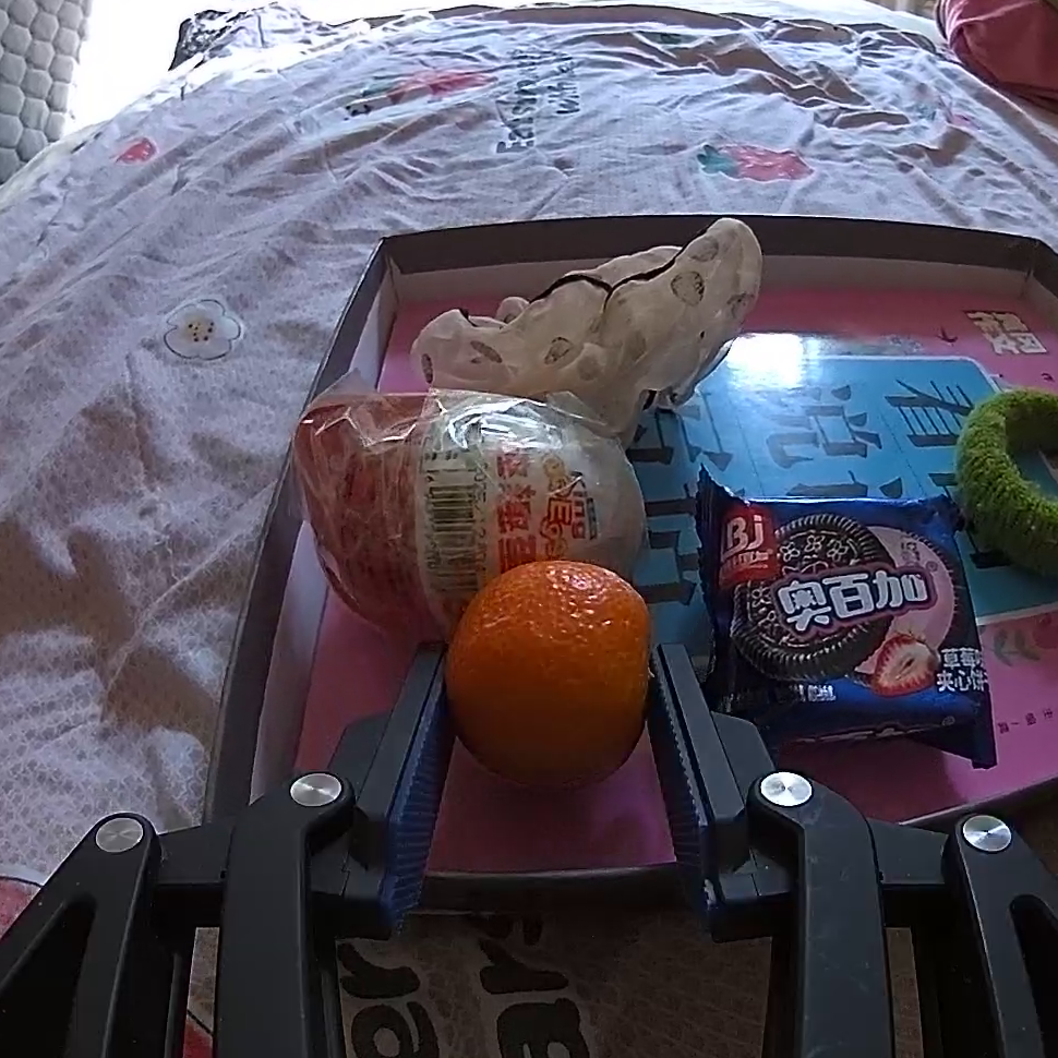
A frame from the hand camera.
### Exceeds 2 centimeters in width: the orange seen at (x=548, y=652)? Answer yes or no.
yes

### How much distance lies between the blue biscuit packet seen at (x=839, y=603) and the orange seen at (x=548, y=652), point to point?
6.4 centimeters

